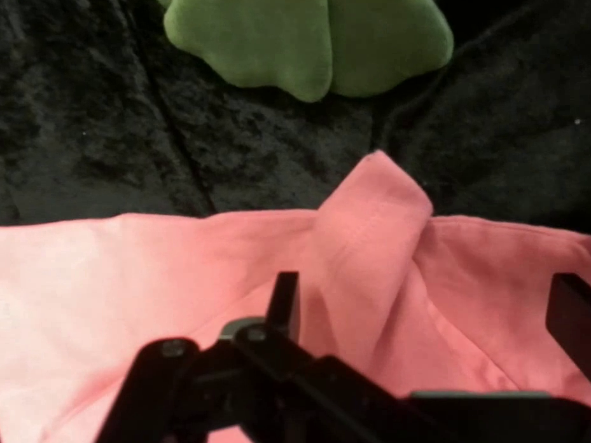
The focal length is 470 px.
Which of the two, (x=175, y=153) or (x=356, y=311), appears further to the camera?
(x=175, y=153)

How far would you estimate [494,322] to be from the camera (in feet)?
0.61

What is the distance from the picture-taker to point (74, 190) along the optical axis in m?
0.21

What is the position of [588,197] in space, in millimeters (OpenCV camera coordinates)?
(124, -10, 188)

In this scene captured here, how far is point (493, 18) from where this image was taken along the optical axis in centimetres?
18.3

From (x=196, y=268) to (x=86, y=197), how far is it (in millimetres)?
56

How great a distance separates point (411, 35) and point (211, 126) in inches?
3.45

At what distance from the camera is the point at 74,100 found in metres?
0.20

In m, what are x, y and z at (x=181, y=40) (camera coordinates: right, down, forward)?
(-0.041, -0.066, 0.175)

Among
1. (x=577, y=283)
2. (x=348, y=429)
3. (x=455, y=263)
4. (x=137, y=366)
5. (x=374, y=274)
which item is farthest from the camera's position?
(x=455, y=263)

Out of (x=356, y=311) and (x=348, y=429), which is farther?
(x=356, y=311)

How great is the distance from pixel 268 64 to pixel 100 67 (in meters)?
0.07

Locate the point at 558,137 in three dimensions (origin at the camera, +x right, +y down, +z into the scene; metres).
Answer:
(0.110, -0.035, 0.186)

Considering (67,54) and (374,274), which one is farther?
(67,54)

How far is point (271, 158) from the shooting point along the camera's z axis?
0.648 feet

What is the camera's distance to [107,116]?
0.20 m

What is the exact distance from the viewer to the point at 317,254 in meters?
0.17

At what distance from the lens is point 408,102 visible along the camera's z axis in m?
0.19

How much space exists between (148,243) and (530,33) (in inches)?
7.06

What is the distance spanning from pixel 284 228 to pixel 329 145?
0.04 meters

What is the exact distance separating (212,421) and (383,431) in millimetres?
54

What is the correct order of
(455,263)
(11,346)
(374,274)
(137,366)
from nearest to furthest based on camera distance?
(137,366), (374,274), (455,263), (11,346)

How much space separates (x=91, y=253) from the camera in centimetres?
20.5
